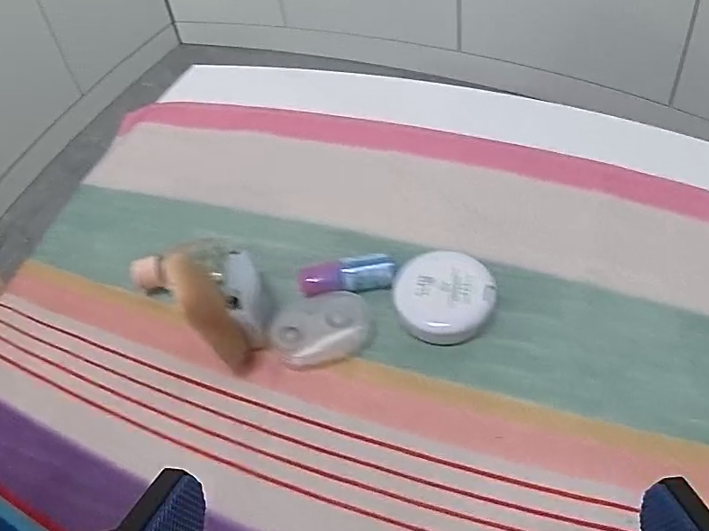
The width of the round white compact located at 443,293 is 5.6cm.
